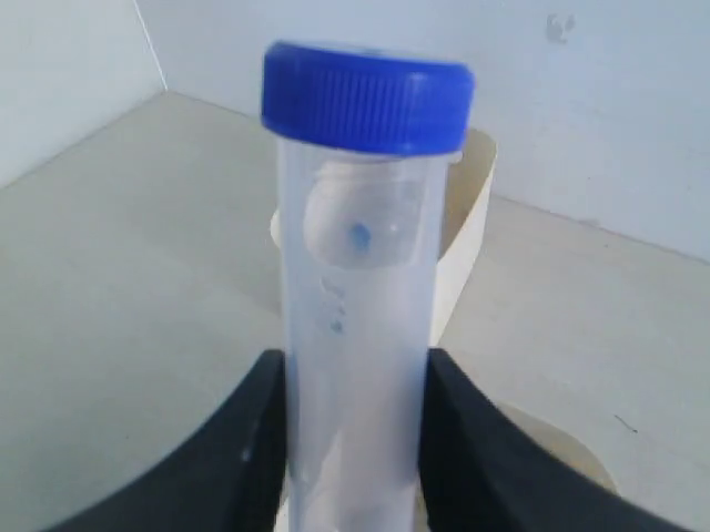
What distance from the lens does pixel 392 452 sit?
0.366ft

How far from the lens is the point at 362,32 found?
694 millimetres

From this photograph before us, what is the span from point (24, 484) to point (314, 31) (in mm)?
614

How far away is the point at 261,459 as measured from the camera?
0.251 feet

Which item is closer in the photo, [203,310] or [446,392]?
[446,392]

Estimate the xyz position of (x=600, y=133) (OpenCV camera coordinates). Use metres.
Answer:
(0.263, -0.117, 0.587)

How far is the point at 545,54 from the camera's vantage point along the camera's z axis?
0.566 metres

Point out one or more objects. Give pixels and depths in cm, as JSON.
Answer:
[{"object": "side wall", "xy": [67, 78], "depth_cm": 88.6}]

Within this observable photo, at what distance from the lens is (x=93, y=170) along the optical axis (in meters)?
0.873

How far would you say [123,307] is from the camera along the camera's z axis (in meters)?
0.655

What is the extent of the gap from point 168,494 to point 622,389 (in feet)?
1.770

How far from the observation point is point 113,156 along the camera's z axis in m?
0.896

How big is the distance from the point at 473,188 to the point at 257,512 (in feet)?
1.923

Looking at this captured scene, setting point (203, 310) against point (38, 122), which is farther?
point (38, 122)

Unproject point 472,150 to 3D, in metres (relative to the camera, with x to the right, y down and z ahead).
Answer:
(0.131, -0.103, 0.606)

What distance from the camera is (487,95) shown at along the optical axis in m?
0.641

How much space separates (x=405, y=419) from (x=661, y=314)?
0.561m

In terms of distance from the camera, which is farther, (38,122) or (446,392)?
(38,122)
